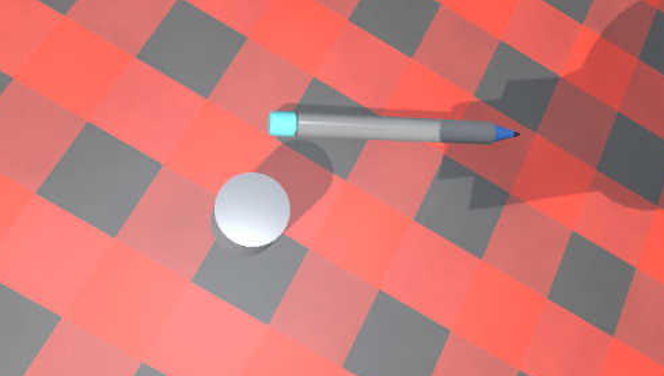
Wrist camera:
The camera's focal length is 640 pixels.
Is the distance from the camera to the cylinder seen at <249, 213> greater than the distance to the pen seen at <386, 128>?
no
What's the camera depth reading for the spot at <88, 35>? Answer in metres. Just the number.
0.225
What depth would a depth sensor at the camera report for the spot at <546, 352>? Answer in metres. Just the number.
0.236
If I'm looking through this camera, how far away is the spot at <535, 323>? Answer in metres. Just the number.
0.238
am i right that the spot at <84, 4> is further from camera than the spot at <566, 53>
no
